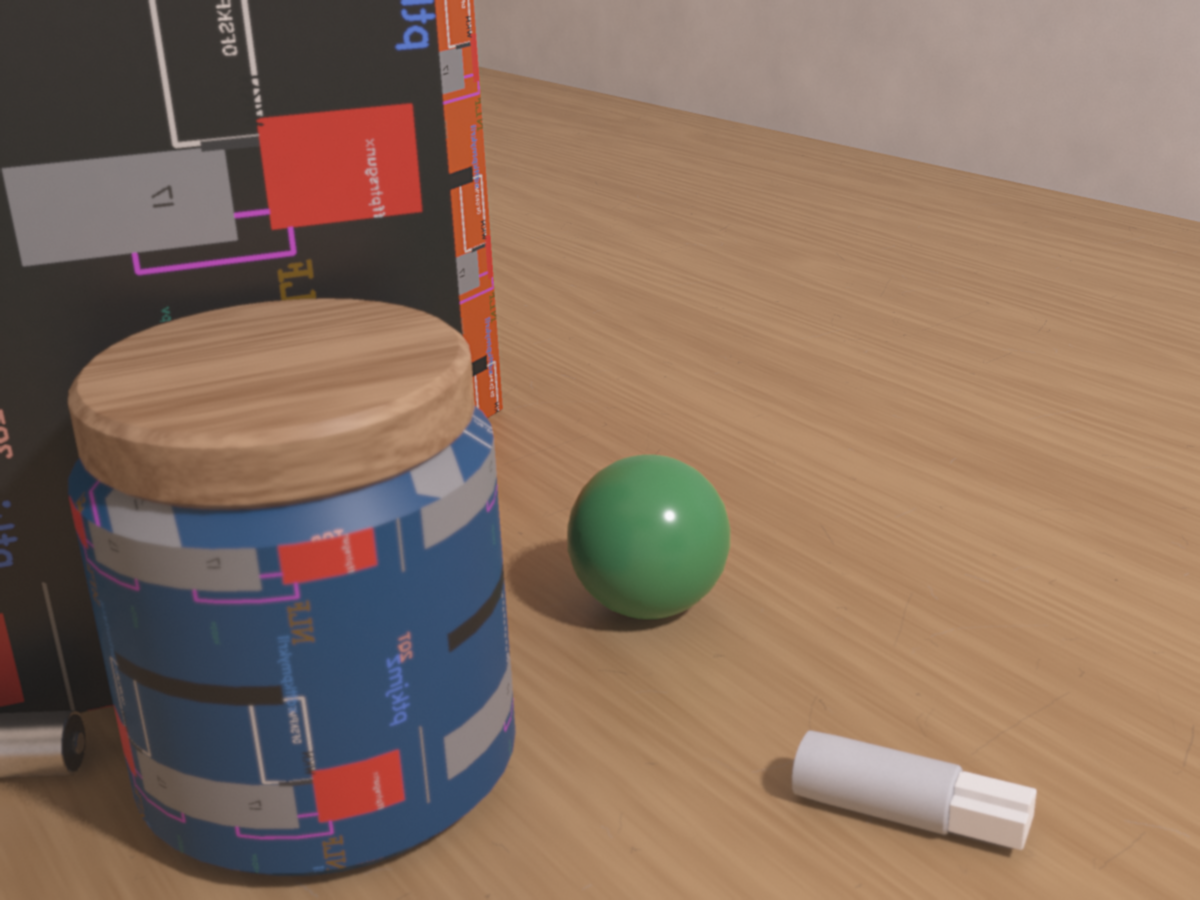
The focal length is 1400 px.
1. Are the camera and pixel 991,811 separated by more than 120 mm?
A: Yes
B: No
A
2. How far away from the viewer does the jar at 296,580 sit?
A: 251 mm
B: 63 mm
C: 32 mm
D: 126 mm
A
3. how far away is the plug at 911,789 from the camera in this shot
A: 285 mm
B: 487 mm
A
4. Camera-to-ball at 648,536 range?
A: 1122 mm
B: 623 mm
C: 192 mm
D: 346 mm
D
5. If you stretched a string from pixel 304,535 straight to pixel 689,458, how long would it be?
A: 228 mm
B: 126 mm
A
